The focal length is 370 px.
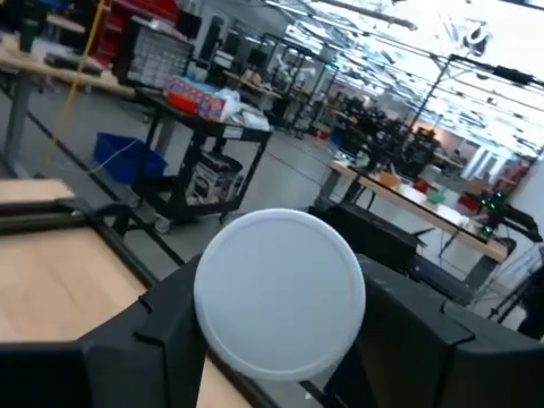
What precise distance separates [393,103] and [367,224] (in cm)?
286.7

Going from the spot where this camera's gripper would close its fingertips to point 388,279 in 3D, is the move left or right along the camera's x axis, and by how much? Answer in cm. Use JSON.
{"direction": "right", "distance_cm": 2.5}

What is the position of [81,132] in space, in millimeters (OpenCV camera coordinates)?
(-1732, -652, 3165)

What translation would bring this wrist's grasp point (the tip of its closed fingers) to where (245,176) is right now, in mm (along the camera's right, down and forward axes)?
(-219, -238, 2788)

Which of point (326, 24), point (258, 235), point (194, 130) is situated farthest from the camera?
point (326, 24)

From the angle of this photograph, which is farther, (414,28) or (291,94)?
(291,94)

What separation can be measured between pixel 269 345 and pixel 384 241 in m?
2.076

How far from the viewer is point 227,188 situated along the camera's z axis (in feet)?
9.046

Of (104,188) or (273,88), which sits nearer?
(104,188)

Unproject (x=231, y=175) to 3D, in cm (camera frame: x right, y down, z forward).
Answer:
(-30.9, -21.6, 274.1)

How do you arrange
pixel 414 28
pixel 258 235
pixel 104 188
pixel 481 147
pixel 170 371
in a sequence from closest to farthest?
1. pixel 170 371
2. pixel 258 235
3. pixel 104 188
4. pixel 481 147
5. pixel 414 28

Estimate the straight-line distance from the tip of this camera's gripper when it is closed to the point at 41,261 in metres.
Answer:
0.564

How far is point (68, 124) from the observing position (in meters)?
3.187

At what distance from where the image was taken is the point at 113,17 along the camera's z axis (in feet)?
11.799

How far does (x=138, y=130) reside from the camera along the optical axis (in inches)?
152.12

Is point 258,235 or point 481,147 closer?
point 258,235

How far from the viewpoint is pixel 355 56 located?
4.675m

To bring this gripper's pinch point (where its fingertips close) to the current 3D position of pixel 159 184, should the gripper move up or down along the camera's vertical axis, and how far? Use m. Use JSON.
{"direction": "up", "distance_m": 0.158}

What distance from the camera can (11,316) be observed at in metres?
0.435

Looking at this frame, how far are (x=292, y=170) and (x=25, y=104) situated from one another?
2.806m

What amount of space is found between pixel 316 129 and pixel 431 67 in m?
1.471

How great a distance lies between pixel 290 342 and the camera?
0.081 m

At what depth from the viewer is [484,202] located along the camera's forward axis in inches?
78.21

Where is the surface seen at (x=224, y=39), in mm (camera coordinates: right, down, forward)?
(-654, -2259, 4967)

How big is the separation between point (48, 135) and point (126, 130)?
91.7cm

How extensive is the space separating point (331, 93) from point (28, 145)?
3623 mm

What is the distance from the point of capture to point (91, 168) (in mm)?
2684
